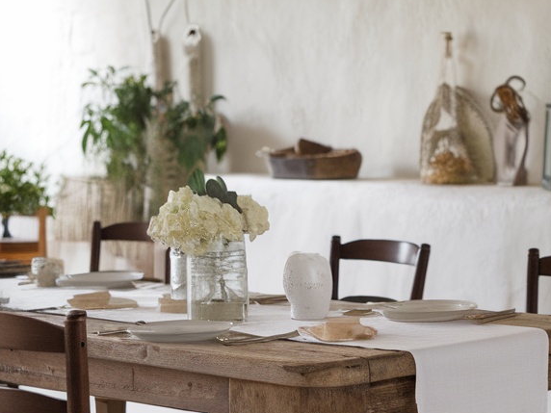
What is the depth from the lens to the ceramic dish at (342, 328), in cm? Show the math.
Opposite edges: (298, 330), (376, 330)
Actual span across the view ≈ 16.0 cm
Apparent span = 376 − 298 = 78 px
Focal length ≈ 1390 px
Depth = focal length × actual span / apparent span = 1390 × 16.0 / 78 = 285.1 cm
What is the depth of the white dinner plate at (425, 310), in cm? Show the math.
Opposite edges: (376, 309), (477, 309)
Actual span across the view ≈ 22.8 cm
Apparent span = 477 − 376 = 101 px
Depth = focal length × actual span / apparent span = 1390 × 22.8 / 101 = 313.8 cm
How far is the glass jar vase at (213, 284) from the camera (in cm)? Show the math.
Opposite edges: (220, 240), (220, 321)
Actual span across the view ≈ 18.3 cm
Apparent span = 321 − 240 = 81 px
Depth = focal length × actual span / apparent span = 1390 × 18.3 / 81 = 314.0 cm
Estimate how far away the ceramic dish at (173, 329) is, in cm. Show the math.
Opposite edges: (128, 330), (230, 330)
Actual span across the view ≈ 20.6 cm
Apparent span = 230 − 128 = 102 px
Depth = focal length × actual span / apparent span = 1390 × 20.6 / 102 = 280.7 cm
